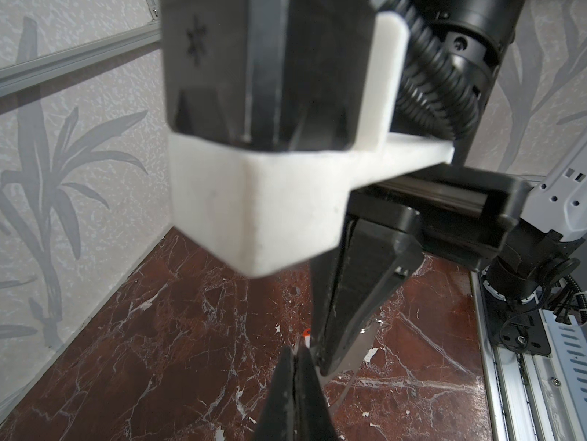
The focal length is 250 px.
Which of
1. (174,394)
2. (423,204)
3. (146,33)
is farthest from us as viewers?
(146,33)

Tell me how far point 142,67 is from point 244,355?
65.9 cm

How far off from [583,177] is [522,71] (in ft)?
1.07

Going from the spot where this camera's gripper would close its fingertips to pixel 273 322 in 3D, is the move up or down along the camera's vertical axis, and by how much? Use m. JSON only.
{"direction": "down", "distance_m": 0.121}

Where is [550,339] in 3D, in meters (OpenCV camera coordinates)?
(0.373, 0.160, 0.353)

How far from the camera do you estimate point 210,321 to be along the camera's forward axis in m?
0.47

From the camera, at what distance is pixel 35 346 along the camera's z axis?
47.6 cm

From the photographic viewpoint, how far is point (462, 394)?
1.089 ft

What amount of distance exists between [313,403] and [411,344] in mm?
389

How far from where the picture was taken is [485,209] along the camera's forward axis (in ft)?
0.28

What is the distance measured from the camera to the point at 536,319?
36.8 cm

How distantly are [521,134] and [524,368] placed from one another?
457mm

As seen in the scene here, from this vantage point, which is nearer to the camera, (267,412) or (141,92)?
(267,412)

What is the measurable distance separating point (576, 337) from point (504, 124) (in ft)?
1.32

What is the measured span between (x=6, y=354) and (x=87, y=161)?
0.35m

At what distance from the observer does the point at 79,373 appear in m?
0.45

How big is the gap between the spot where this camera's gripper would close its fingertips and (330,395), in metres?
0.33

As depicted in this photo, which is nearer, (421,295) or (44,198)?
(421,295)

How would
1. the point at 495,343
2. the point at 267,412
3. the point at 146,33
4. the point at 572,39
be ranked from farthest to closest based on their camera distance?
1. the point at 146,33
2. the point at 572,39
3. the point at 495,343
4. the point at 267,412

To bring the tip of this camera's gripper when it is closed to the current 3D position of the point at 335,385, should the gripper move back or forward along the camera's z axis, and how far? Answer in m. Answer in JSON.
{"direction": "forward", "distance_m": 0.271}

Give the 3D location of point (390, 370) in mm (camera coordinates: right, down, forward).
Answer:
(144, 208, 365)

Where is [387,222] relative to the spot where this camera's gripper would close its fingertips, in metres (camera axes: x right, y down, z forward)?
(0.036, -0.050, 0.001)

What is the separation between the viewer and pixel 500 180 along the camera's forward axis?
7.9cm

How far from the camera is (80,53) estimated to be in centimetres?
47.2

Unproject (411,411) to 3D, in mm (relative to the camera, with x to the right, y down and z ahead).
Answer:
(158, 239, 329)

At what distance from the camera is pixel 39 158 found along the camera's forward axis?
459 mm

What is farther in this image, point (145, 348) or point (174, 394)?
point (145, 348)
